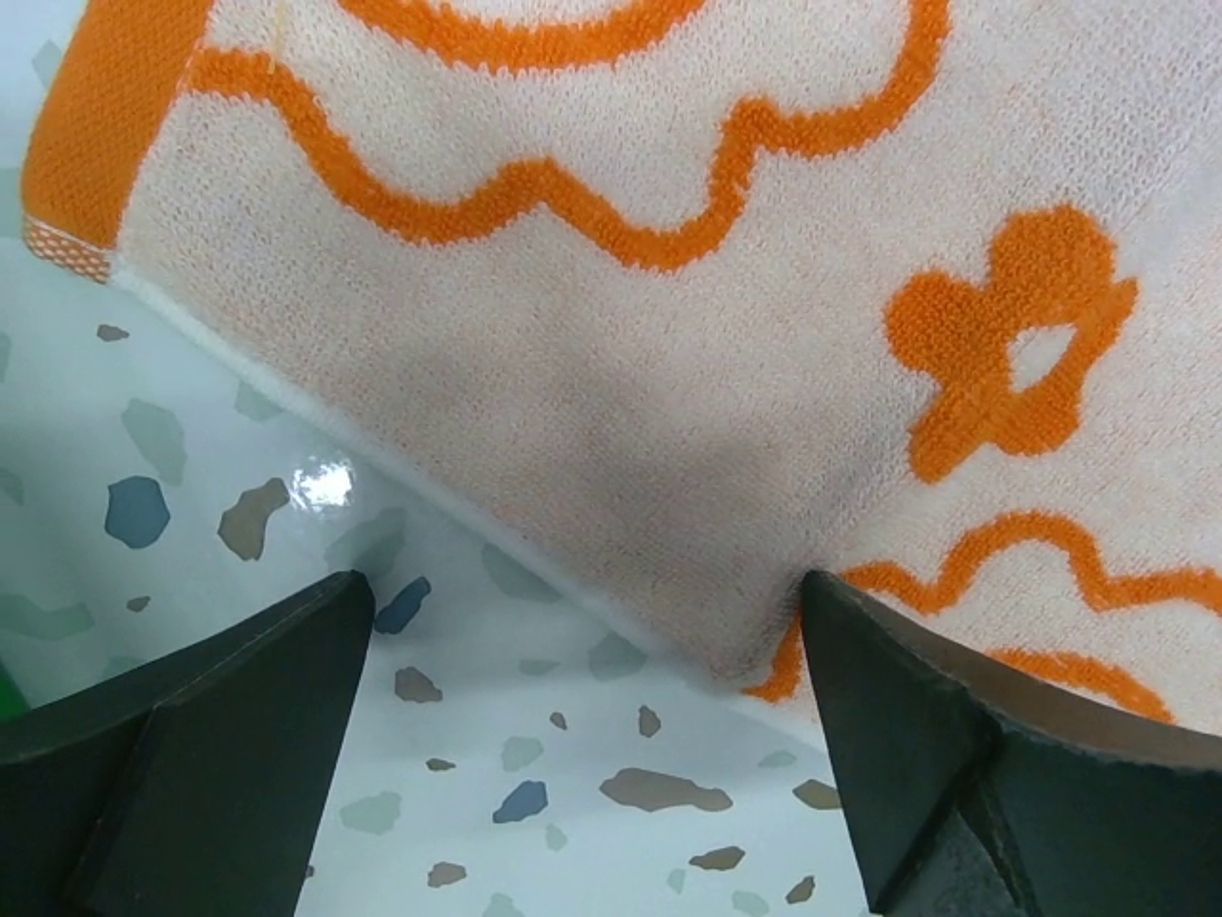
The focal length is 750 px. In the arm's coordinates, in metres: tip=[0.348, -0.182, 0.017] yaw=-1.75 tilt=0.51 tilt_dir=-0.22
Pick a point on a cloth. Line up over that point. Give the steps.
Cloth: pixel (736, 295)
Spot straight below the gripper: (582, 583)
Gap right in the picture ≈ 0.027 m
Gap up in the picture ≈ 0.057 m
Picture right, in the arm's axes = (cos(yaw), sin(yaw)) = (cos(-1.75), sin(-1.75)) = (-0.178, -0.984)
Picture up, in the arm's axes = (-sin(yaw), cos(yaw)) = (0.984, -0.178)
Move = gap right × picture right + gap up × picture up = 0.027 × (-0.178, -0.984) + 0.057 × (0.984, -0.178) = (0.051, -0.037) m
Goal = tip + move = (0.348, -0.182) + (0.051, -0.037) = (0.399, -0.219) m
Distance to move = √(0.051² + (-0.037)²) = 0.063 m
Lined up already (within 0.02 m)? 0.063 ≥ 0.02, so no
